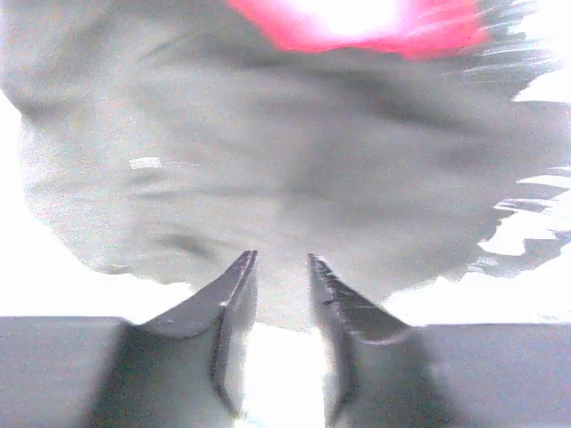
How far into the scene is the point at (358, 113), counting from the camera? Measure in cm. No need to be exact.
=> 25 cm, roughly.
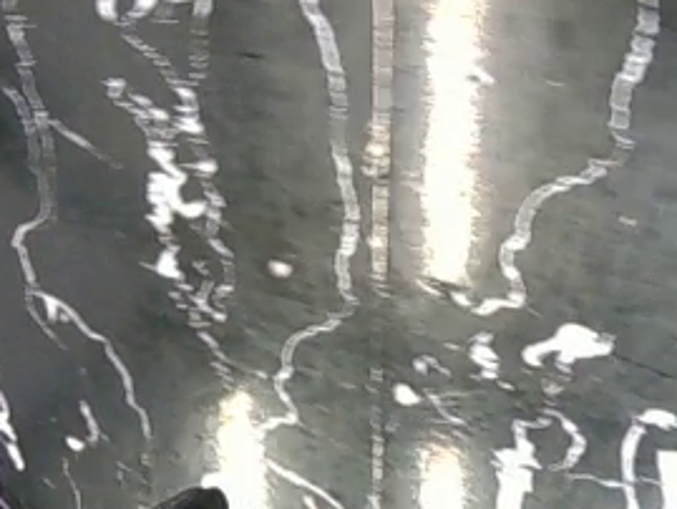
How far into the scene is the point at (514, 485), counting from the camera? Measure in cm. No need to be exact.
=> 27 cm, roughly.
